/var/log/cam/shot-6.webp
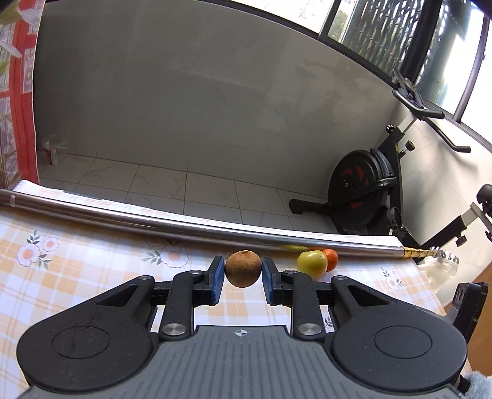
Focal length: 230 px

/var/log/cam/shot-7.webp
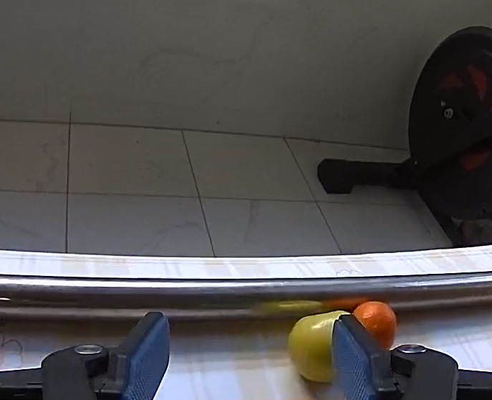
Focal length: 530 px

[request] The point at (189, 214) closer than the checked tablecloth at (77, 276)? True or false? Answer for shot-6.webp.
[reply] false
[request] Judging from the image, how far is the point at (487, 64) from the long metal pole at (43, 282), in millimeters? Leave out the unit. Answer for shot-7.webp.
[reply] 1113
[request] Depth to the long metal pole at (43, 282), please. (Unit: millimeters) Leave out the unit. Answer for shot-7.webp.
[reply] 297
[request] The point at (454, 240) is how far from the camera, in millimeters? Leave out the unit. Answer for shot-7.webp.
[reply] 1281
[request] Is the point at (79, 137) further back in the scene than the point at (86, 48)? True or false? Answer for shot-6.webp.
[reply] true
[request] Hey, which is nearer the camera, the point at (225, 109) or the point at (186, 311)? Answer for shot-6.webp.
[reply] point at (186, 311)
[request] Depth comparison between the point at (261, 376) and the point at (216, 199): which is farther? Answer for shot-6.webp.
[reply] point at (216, 199)
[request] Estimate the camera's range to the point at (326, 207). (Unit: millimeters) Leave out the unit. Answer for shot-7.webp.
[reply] 1316
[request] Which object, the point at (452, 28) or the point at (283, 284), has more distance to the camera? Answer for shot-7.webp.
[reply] point at (452, 28)
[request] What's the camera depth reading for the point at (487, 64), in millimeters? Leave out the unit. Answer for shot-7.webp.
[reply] 1111
